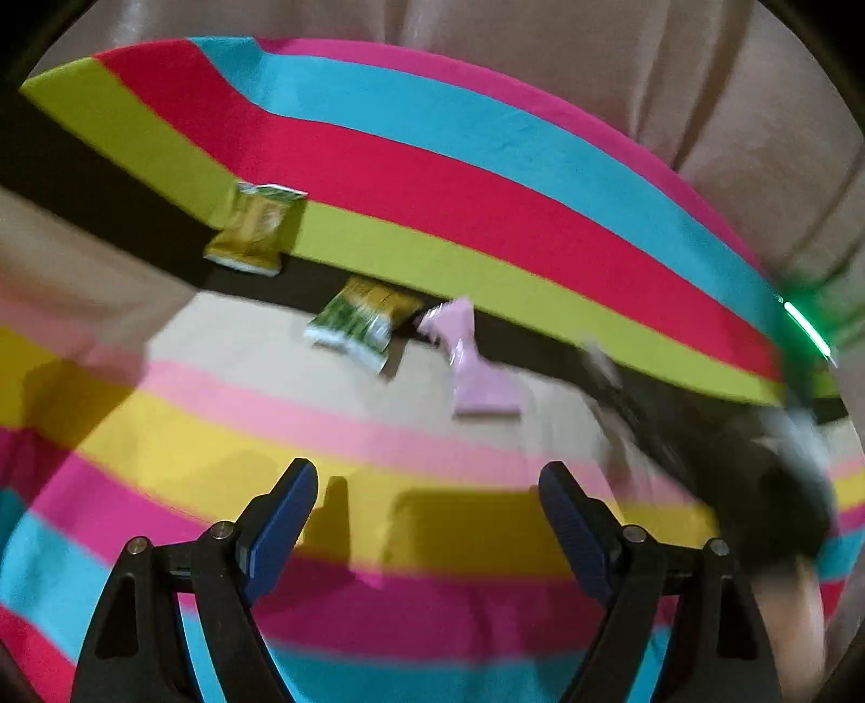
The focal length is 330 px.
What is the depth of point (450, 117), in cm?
19.8
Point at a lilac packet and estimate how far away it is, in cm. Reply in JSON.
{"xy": [485, 389], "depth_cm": 18.2}
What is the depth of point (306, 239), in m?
0.211
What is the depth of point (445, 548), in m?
0.129
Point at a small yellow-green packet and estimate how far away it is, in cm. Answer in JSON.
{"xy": [247, 245], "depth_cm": 18.3}
